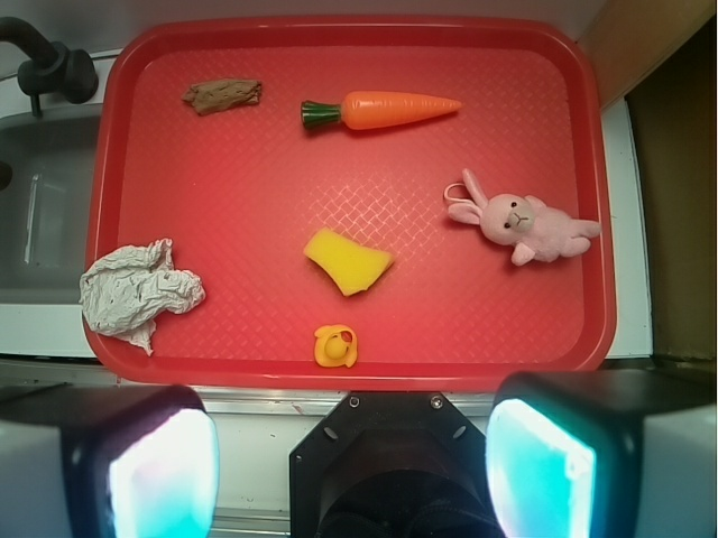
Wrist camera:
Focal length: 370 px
The camera is separated from the carrot at (387, 110) by 337 mm.
The z-distance from the camera to the spot at (554, 348) is 331 mm.
The camera sees the spot at (393, 20) at a depth of 347 mm.
Along the camera's viewing axis, the spot at (75, 27) is 354 mm out.
The spot at (424, 391) is at a depth of 314 mm.
